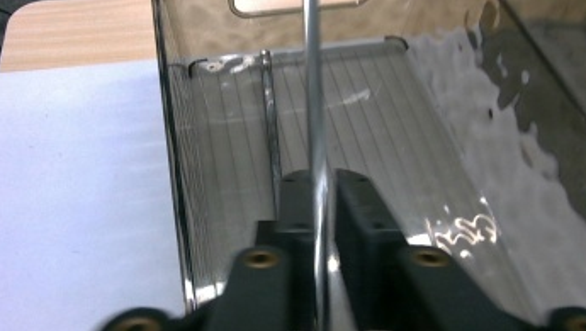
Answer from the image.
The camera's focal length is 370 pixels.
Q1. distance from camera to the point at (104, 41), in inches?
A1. 10.3

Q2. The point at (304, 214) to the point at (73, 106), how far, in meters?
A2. 0.190

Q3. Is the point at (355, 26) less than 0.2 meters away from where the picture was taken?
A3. No.

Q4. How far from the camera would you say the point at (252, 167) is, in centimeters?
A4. 20.0

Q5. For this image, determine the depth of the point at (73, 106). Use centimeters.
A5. 21.4

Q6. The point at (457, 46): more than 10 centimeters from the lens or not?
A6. Yes.

